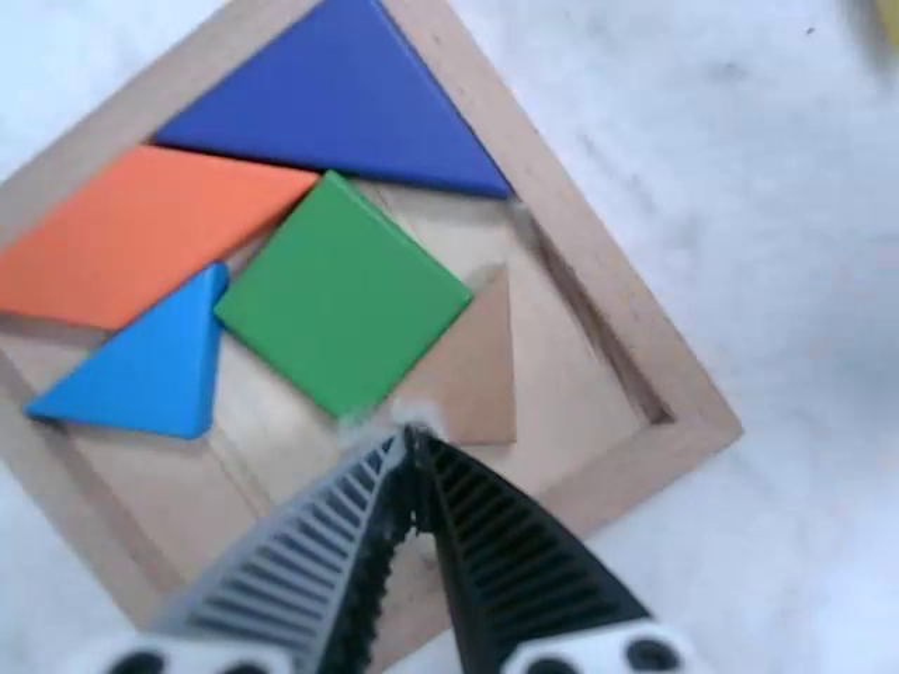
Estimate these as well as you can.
Operator: Give the pixel coordinates of the light blue triangle.
Robot: [148, 371]
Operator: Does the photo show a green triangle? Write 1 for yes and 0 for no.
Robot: 0
Operator: In this picture, how far from the camera is the square wooden tray at [618, 330]? Measure in m.
Robot: 0.118 m.
